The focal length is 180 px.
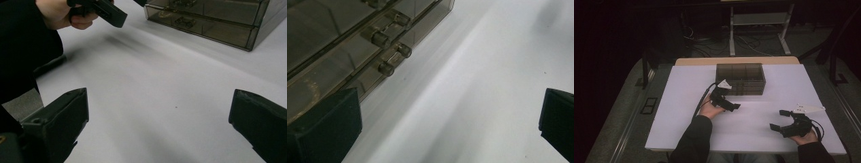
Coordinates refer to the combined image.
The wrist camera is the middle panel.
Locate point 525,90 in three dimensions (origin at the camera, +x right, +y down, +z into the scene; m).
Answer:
(0.098, 0.010, 0.187)

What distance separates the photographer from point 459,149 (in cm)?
15.0

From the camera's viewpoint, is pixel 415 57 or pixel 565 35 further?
pixel 565 35

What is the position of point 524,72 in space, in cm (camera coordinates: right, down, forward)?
(10.3, -0.9, 19.8)

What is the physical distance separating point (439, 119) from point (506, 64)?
10.1cm

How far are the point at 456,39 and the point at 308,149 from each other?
18.4cm

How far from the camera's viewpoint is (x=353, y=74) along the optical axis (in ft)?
0.432

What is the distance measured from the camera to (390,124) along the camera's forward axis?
154 millimetres

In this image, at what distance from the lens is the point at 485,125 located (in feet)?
0.536

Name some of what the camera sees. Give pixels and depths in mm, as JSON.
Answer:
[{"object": "drawer box", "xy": [338, 35], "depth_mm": 101}]

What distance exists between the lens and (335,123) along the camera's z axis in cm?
6.9

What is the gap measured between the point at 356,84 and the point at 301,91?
0.044 metres

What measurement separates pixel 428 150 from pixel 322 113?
100mm

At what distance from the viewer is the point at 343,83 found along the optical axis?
12.7 centimetres

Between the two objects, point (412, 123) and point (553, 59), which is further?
point (553, 59)

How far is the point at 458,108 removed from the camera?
16.8 cm

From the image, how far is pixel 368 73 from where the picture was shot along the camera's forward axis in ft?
0.486

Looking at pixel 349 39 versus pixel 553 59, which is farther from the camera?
pixel 553 59
